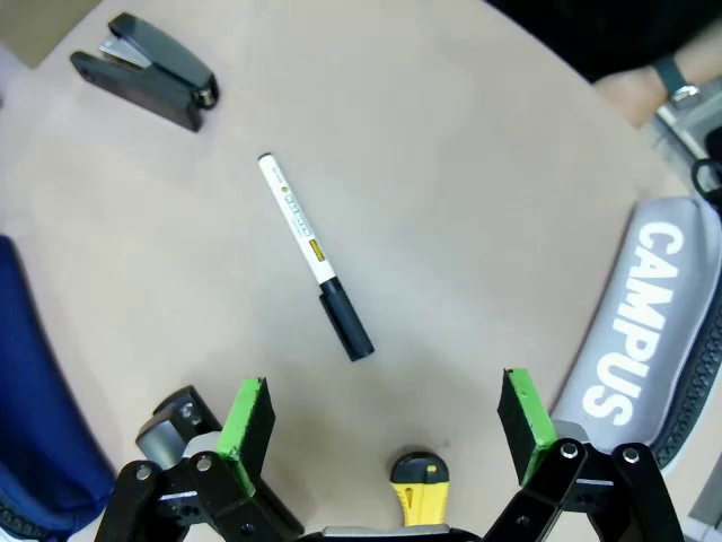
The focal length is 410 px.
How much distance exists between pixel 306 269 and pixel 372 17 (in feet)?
0.651

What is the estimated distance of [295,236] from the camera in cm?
24.4

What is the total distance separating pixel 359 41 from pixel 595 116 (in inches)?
7.86

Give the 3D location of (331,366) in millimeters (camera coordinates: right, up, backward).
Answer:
(-18, -51, -242)

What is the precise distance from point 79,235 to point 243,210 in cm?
11.7

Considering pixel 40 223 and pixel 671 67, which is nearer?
pixel 40 223

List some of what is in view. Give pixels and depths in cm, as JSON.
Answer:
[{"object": "yellow utility knife", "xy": [417, 481], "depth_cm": 22.9}, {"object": "white-and-black marker", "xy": [310, 255], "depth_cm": 24.1}]

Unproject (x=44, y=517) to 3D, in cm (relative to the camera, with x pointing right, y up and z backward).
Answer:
(-17.3, -13.0, -15.0)

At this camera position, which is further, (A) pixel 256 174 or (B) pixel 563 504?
(A) pixel 256 174

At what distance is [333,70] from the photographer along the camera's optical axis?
26.1 centimetres

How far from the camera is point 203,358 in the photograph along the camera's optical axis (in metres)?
0.234

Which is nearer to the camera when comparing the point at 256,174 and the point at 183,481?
the point at 183,481

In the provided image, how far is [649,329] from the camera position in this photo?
23.2 cm

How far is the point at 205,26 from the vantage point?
0.833 feet

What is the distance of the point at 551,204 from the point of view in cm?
27.0

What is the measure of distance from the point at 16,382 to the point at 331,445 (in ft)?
0.663

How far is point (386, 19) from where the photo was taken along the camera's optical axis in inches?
10.66

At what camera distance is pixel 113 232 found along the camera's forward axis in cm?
23.4
